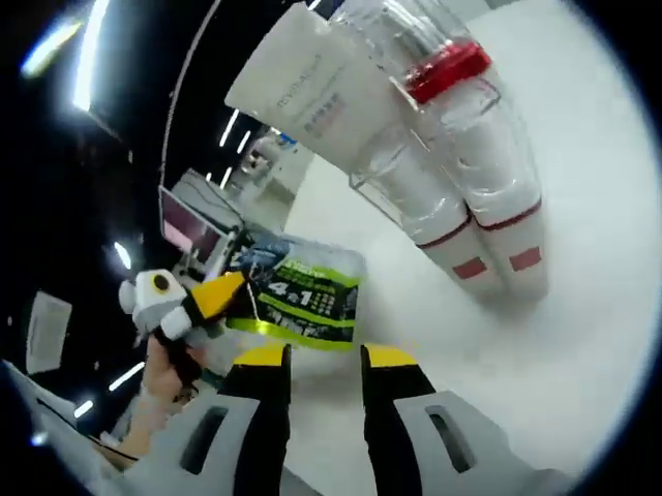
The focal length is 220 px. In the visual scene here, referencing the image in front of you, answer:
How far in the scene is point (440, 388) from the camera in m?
0.11

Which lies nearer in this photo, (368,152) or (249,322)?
(368,152)

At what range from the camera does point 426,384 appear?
0.219 feet

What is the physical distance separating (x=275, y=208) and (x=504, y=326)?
373.9 centimetres

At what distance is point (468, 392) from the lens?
0.09 metres

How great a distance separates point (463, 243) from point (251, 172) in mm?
4857

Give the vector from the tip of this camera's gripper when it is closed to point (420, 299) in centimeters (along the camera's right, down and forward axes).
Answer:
(6.5, -1.5, 3.8)

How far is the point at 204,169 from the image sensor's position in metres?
4.26

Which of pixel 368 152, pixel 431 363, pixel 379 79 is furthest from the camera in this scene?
pixel 431 363

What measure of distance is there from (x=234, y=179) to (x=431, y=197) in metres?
5.29

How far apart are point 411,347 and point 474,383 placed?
0.202ft

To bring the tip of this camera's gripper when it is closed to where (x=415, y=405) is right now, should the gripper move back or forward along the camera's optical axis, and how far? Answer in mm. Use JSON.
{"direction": "back", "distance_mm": 72}

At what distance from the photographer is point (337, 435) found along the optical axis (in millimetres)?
148

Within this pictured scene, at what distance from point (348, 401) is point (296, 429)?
94 mm

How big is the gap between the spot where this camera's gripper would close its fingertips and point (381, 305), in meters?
0.08

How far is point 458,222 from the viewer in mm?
71

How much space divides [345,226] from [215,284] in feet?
0.73

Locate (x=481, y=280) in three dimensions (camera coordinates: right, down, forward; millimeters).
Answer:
(81, 16, 94)

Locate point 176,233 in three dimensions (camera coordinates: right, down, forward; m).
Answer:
(-0.513, -0.056, 0.620)

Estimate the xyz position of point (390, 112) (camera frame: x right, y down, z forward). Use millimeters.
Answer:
(26, -56, 75)

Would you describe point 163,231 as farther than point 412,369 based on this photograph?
Yes

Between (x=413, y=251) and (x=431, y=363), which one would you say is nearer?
(x=431, y=363)

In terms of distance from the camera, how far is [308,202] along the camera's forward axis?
58.6cm

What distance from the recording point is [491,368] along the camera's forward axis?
9.0 centimetres

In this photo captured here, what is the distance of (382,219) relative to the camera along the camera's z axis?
0.867 feet

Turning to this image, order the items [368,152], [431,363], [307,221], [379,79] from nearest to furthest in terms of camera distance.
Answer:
[379,79], [368,152], [431,363], [307,221]

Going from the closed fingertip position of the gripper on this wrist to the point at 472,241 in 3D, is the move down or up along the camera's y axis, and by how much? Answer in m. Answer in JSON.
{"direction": "up", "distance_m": 0.059}
